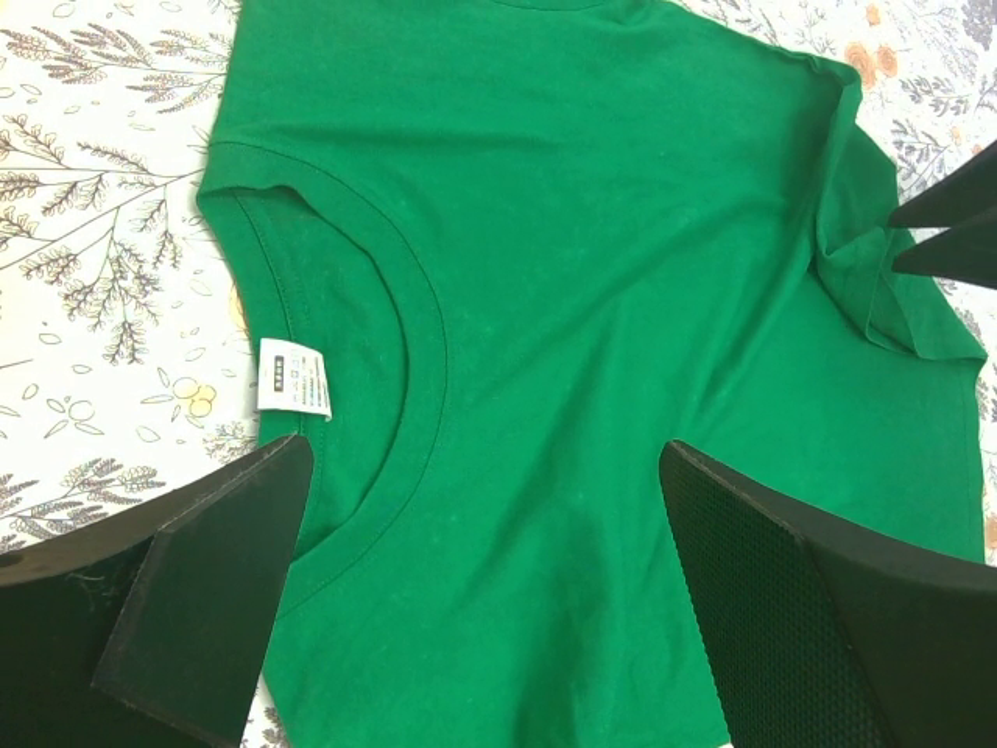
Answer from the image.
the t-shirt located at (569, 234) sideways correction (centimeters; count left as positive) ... -4.5
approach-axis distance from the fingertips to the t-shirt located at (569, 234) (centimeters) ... 19.3
